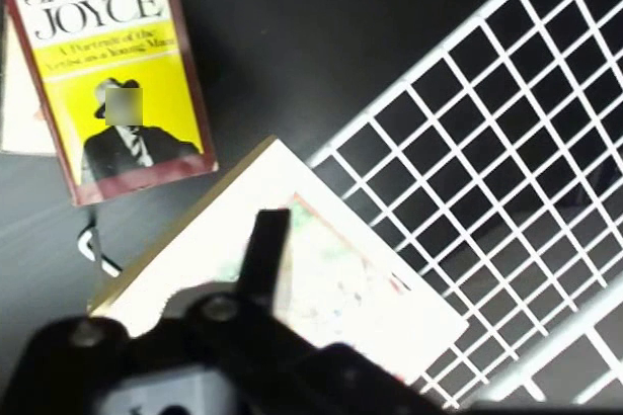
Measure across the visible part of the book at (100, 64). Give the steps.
Actual size ≈ 10.3 cm
Edges: (34, 79), (189, 46)
Size in pixels = √((189 - 34)² + (79 - 46)²) = 158 px
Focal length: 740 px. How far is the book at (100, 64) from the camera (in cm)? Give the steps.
Depth = focal length · actual size / size in pixels = 740 · 10.3 / 158 = 48.2 cm
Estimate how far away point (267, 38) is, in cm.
56.6
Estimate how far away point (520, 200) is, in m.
0.717
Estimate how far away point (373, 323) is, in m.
0.449
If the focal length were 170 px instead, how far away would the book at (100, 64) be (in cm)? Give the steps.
Depth = focal length · actual size / size in pixels = 170 · 10.3 / 158 = 11.1 cm
